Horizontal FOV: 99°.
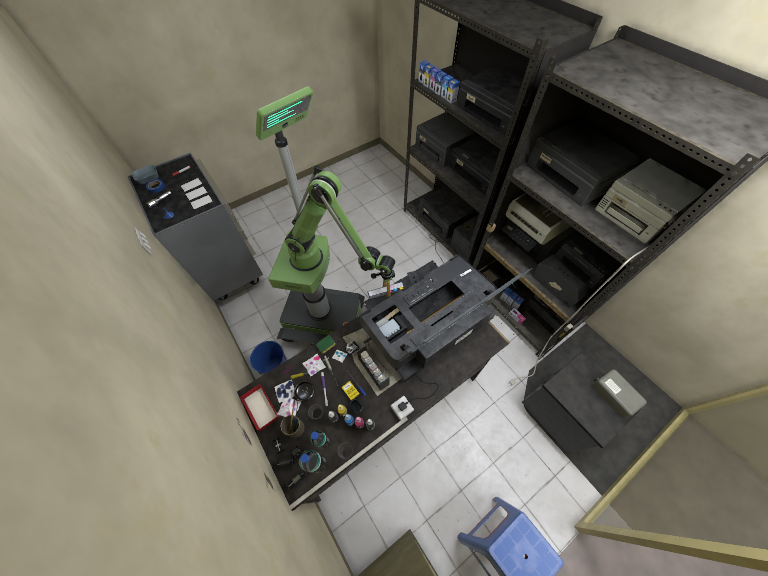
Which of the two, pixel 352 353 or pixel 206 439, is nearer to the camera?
pixel 206 439

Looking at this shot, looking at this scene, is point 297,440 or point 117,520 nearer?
point 117,520

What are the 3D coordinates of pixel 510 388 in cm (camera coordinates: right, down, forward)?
(96.1, 76.4, 251.9)

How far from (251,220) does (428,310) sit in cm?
237.5

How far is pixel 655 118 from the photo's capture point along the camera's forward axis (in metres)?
1.277

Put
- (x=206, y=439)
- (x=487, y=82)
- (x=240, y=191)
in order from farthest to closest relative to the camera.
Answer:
(x=240, y=191) > (x=487, y=82) > (x=206, y=439)

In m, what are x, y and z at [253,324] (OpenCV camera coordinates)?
(-1.112, 0.311, 2.825)

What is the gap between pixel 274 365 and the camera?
8.628 feet

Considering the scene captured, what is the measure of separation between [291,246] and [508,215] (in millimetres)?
1450

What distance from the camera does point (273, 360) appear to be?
265.1 cm

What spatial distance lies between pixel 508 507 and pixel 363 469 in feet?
3.023

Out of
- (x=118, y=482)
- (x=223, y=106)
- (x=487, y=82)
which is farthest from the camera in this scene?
(x=223, y=106)

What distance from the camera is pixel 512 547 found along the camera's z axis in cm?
163.7

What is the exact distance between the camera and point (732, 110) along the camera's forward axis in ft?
4.264

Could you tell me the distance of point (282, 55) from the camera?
2.798 metres

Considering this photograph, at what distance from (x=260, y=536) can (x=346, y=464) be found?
0.590 meters

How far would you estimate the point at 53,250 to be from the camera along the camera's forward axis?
0.880m

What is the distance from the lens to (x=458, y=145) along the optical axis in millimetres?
2630

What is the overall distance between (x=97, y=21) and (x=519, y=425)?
383.0 cm

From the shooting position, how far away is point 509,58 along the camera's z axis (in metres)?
2.157

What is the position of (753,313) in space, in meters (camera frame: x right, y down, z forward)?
(1.978, 0.136, 1.774)

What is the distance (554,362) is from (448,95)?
83.78 inches

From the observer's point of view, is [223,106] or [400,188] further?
[400,188]
